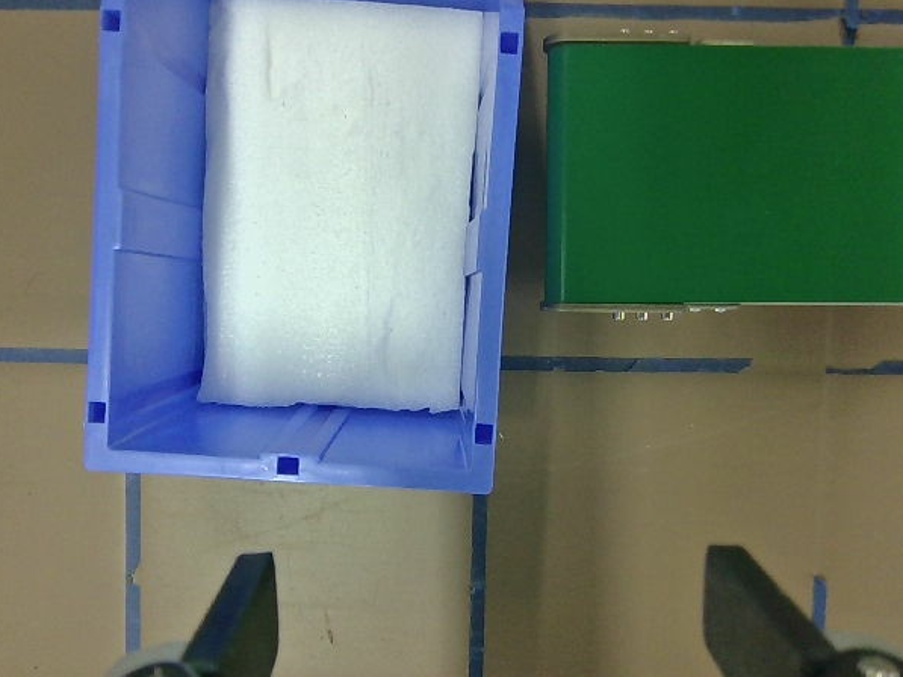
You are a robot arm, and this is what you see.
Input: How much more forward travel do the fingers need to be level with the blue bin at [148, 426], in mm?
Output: 219
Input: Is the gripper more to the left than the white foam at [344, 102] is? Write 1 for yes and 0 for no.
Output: 0
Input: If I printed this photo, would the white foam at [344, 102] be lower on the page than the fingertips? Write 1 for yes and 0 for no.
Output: 0
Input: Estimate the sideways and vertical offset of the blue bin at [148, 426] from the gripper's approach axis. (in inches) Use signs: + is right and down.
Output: -6.6, 1.1
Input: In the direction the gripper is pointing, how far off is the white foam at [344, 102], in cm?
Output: 30.0
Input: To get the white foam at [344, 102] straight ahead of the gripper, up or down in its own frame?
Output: up
